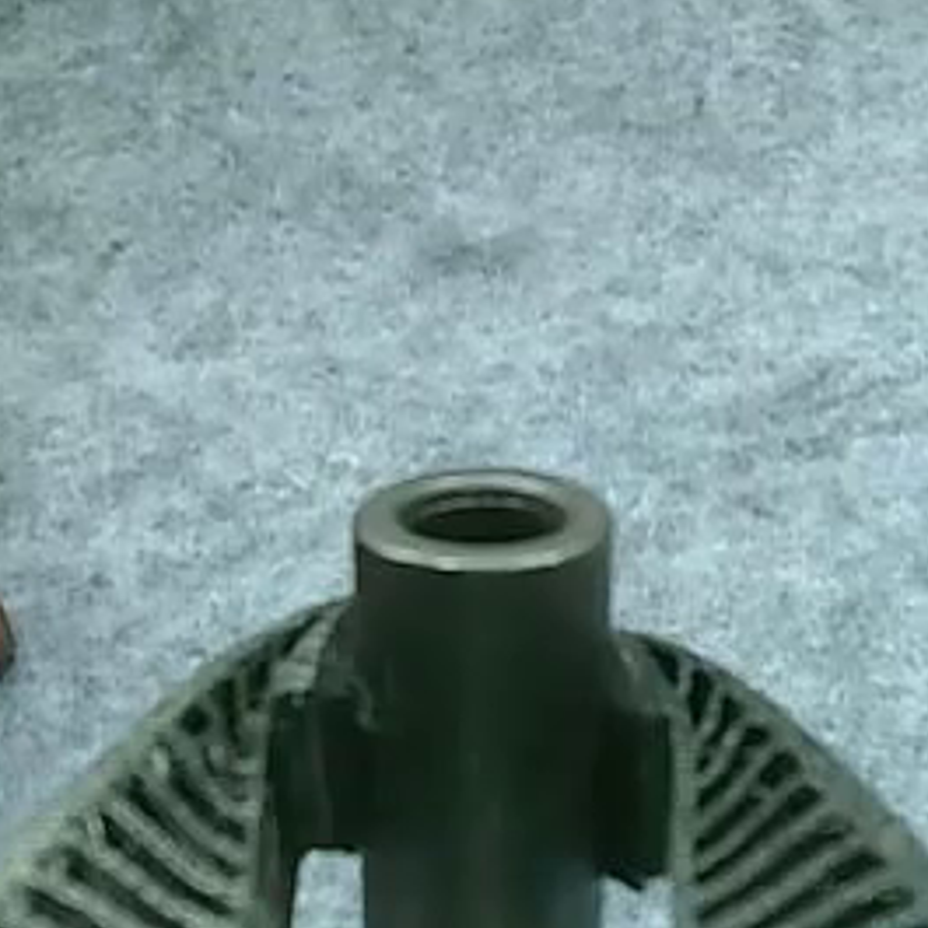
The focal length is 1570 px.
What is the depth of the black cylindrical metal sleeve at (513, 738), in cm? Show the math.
Actual span ≈ 1.7 cm
Edges: (369, 738), (600, 738)
Span in pixels = 600 - 369 = 231 px
Depth = focal length × actual span / span in pixels = 1570 × 1.7 / 231 = 11.6 cm
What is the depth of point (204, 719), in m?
0.11
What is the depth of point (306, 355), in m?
0.22
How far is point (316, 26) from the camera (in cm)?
25.5
